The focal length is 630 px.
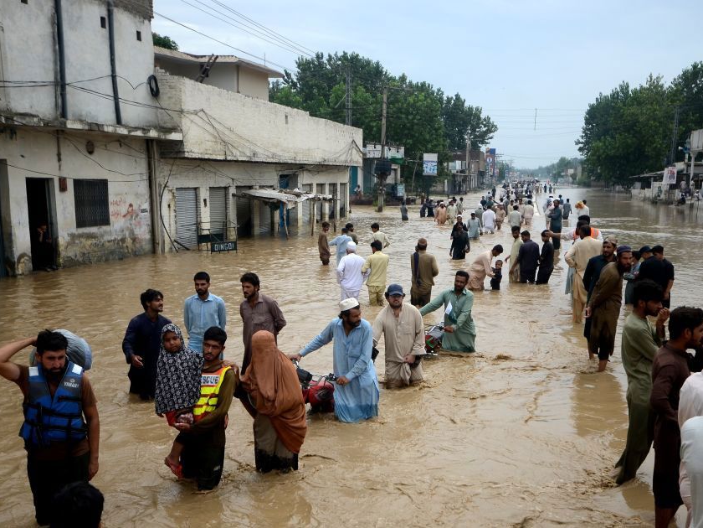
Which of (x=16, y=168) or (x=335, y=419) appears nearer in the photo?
(x=335, y=419)

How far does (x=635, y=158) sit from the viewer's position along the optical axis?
236 ft

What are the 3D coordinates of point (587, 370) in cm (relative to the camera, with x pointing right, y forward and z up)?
(302, 790, -136)

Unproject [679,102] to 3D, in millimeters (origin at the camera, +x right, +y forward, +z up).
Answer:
(36411, 67758, 17855)

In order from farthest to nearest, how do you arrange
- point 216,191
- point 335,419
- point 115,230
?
point 216,191 → point 115,230 → point 335,419

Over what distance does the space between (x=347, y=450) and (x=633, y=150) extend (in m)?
74.5

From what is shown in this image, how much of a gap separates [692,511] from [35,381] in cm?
359

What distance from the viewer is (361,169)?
53.0 metres

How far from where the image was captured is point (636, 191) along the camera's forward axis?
6963 centimetres

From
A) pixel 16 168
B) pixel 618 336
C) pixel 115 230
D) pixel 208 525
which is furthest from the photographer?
pixel 115 230

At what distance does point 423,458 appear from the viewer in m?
5.41

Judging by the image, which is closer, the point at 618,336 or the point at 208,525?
the point at 208,525

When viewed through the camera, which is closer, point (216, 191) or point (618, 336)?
point (618, 336)

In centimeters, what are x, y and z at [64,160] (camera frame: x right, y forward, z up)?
(-743, 1654, 267)

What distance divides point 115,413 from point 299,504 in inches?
113

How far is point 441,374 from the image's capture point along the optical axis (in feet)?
25.3

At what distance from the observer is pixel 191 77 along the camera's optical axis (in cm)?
2620

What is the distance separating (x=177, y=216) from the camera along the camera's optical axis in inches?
835

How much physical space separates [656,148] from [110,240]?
215ft

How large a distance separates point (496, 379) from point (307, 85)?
73002mm

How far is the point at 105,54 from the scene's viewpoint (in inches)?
696

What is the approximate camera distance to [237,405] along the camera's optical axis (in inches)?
271

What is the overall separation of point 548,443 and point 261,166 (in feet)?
71.6
